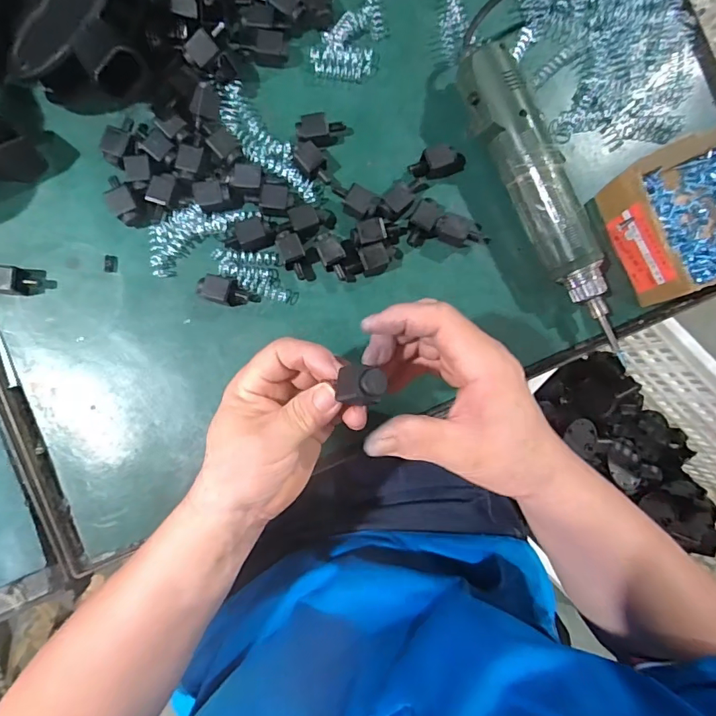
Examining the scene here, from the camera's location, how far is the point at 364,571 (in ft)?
1.26

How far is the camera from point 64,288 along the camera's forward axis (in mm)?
363

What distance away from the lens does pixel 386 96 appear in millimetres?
383

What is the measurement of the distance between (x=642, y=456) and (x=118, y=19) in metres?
1.12

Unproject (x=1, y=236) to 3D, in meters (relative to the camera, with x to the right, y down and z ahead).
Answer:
(-0.281, -0.096, 0.364)

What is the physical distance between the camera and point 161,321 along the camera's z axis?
363mm

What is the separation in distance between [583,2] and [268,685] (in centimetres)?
56.1

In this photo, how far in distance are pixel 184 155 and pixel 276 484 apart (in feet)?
0.85

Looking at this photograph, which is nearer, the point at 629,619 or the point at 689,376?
the point at 629,619

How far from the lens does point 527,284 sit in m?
0.38

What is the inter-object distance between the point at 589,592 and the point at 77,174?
1.612ft

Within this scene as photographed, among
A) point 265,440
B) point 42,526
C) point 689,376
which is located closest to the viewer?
point 265,440

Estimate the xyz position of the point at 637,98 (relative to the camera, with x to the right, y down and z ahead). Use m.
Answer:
(0.233, -0.216, 0.384)

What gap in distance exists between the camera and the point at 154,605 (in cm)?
27.8

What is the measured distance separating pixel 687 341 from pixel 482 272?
2.022 ft

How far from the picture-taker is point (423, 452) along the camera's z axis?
233mm

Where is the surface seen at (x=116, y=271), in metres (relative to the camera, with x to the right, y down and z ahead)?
(-0.191, -0.068, 0.364)

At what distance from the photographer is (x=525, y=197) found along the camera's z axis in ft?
1.15

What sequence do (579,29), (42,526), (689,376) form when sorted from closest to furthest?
(42,526) < (579,29) < (689,376)

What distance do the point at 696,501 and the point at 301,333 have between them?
41.63 inches

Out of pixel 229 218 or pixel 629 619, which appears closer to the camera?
pixel 629 619

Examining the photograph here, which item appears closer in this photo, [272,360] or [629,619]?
[272,360]

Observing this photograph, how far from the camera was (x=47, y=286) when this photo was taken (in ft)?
1.19
